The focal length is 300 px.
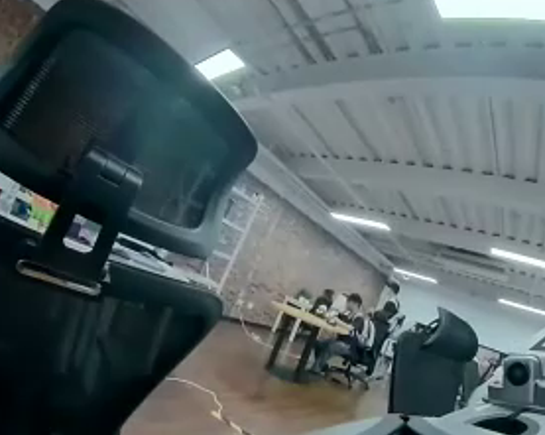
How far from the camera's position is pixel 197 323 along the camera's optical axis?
1.628 ft

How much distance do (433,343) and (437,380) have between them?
128mm

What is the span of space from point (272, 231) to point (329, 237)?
4.397 ft

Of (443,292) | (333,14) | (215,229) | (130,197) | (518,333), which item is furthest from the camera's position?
(443,292)

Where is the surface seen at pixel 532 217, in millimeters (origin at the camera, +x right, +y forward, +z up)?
(3220, 2846, 151)

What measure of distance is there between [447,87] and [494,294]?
3910 millimetres

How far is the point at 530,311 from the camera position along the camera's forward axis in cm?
341.1

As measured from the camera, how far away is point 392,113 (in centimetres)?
294.0

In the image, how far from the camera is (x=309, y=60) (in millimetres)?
2939

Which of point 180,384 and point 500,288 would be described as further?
point 500,288

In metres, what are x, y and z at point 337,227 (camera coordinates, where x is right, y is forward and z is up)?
(1.175, 5.528, -0.165)

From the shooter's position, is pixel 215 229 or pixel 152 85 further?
pixel 215 229

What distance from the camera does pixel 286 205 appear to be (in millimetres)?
5760

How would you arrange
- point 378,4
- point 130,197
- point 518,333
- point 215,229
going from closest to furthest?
point 130,197
point 215,229
point 378,4
point 518,333

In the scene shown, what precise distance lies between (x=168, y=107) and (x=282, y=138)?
185.49 inches

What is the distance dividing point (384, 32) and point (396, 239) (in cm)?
352.6

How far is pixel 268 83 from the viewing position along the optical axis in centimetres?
339.9

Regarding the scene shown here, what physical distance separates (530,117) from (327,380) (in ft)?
12.480

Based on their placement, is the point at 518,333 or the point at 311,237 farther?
the point at 311,237

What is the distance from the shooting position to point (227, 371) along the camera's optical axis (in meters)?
2.850

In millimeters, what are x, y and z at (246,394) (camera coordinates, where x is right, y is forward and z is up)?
(-315, 2421, -1498)

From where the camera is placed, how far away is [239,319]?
5.392 metres

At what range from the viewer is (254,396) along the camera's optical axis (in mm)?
2424
